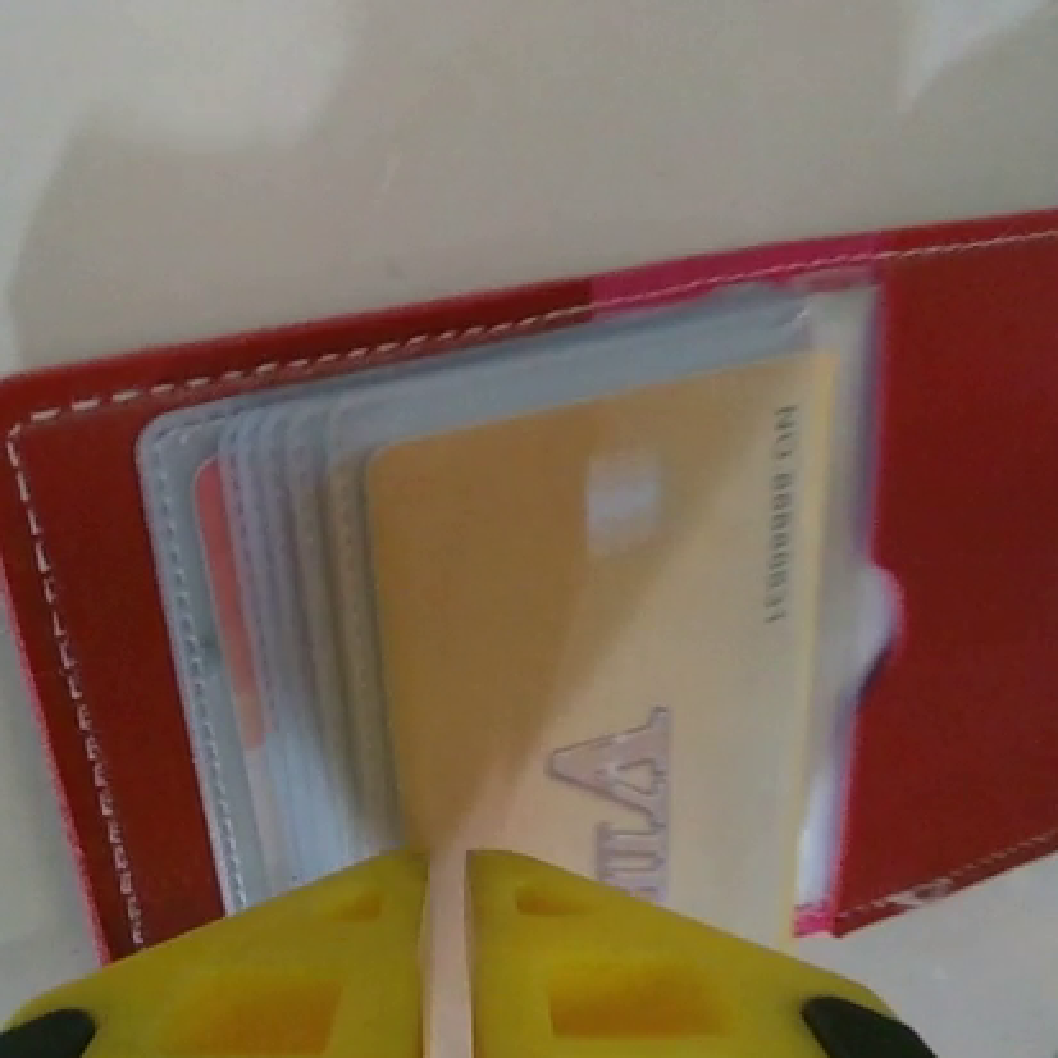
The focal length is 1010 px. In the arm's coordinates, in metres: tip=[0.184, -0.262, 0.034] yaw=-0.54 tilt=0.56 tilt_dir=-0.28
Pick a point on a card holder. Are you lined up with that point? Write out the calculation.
Card holder: pixel (1020, 552)
Where the gripper would land: (361, 809)
Offset right in the image ≈ 0.103 m
Offset up in the image ≈ 0.011 m
Image right, in the arm's axes = (cos(yaw), sin(yaw)) = (cos(-0.54), sin(-0.54)) = (0.858, -0.514)
Image up, in the arm's axes = (-sin(yaw), cos(yaw)) = (0.514, 0.858)
Move = offset right · image right + offset up · image up = 0.103 · (0.858, -0.514) + 0.011 · (0.514, 0.858) = (0.094, -0.044) m
Goal = tip + move = (0.184, -0.262) + (0.094, -0.044) = (0.278, -0.306) m
Length of the move = √(0.094² + (-0.044)²) = 0.104 m
Lined up (within 0.02 m)? 0.104 ≥ 0.02, so no
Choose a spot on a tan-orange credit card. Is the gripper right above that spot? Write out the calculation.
Tan-orange credit card: pixel (585, 657)
Where the gripper would land: (361, 809)
Offset right in the image ≈ 0.018 m
Offset up in the image ≈ 0.019 m
Image right, in the arm's axes = (cos(yaw), sin(yaw)) = (cos(-0.54), sin(-0.54)) = (0.858, -0.514)
Image up, in the arm's axes = (-sin(yaw), cos(yaw)) = (0.514, 0.858)
Move = offset right · image right + offset up · image up = 0.018 · (0.858, -0.514) + 0.019 · (0.514, 0.858) = (0.025, 0.007) m
Goal = tip + move = (0.184, -0.262) + (0.025, 0.007) = (0.209, -0.255) m
Length of the move = √(0.025² + 0.007²) = 0.026 m
Lined up (within 0.02 m)? 0.026 ≥ 0.02, so no
